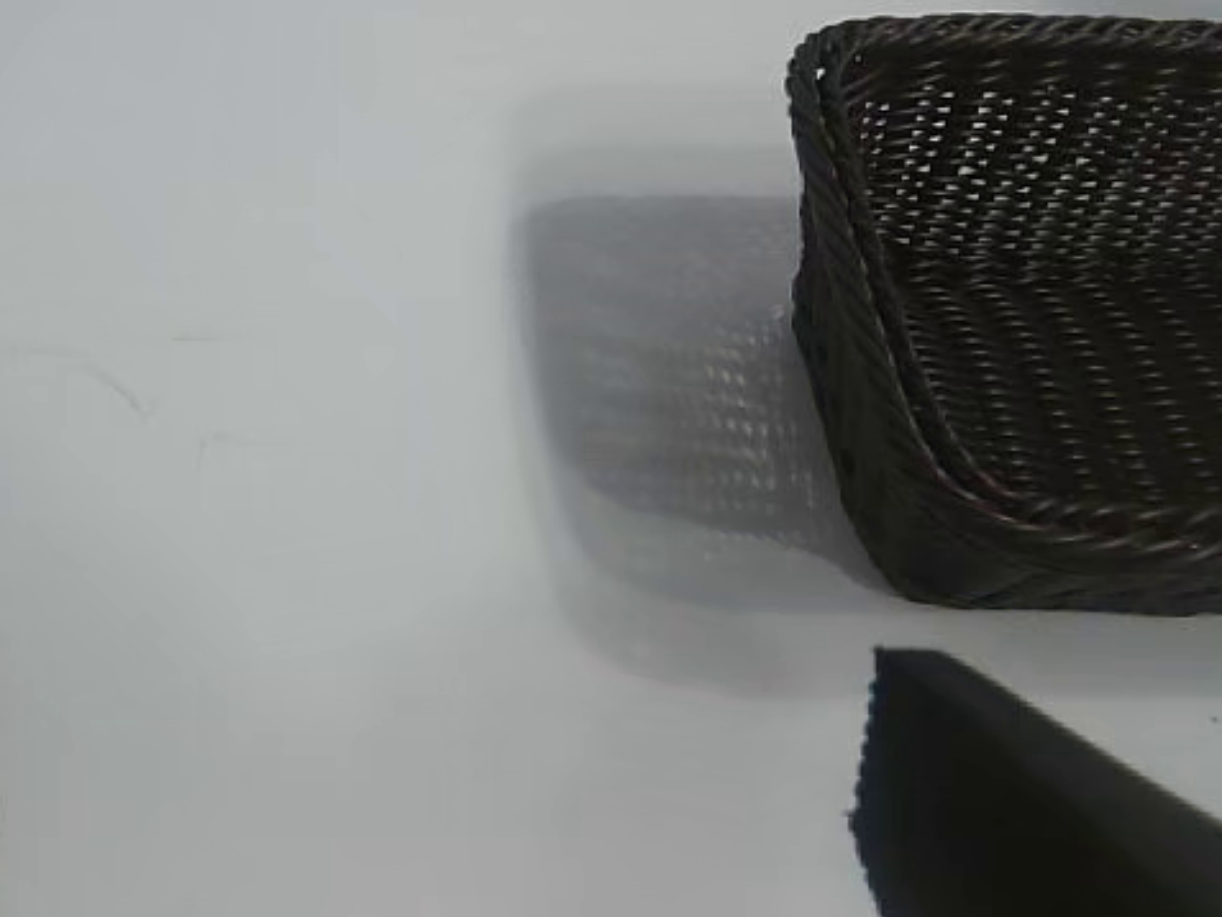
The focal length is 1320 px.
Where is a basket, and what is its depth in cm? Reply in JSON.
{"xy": [1018, 283], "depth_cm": 49.1}
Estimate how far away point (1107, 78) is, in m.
0.437
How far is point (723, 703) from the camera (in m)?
0.387
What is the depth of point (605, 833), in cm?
36.0
